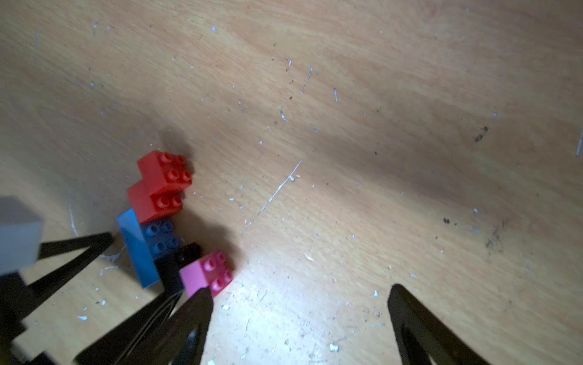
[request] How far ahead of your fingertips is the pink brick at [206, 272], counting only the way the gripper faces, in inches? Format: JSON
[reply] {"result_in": 2}
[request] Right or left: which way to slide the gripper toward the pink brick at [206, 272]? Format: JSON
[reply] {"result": "left"}
